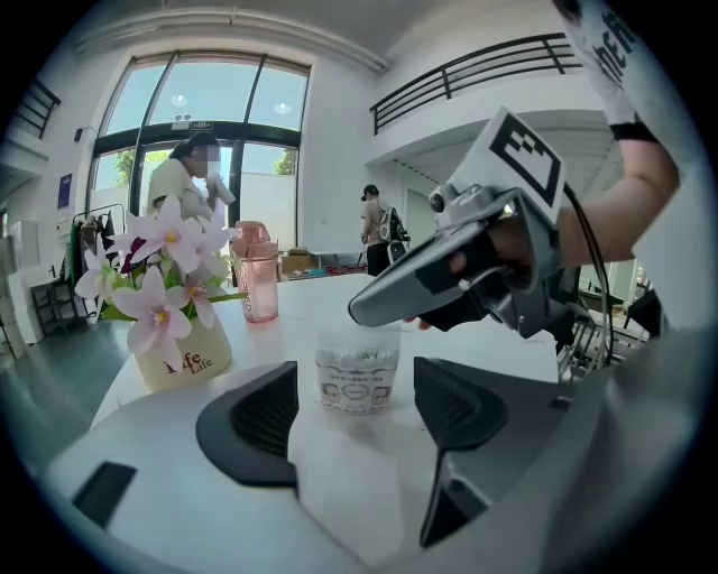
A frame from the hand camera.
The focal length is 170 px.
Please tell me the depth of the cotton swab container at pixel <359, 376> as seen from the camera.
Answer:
Depth: 123 mm.
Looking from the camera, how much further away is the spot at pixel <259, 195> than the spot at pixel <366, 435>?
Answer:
It's 2095 mm farther away.
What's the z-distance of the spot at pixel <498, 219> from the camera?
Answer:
Maybe 85 mm.
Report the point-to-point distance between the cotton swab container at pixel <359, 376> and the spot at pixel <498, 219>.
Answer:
It's about 149 mm.
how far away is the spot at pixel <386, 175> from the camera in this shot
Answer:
Close to 3038 mm.
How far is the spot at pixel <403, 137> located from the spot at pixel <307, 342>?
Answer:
That's roughly 3064 mm.
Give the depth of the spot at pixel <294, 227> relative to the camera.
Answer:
I'd say 2607 mm.
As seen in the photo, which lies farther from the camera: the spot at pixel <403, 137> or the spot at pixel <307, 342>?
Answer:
The farther one is the spot at pixel <403, 137>.
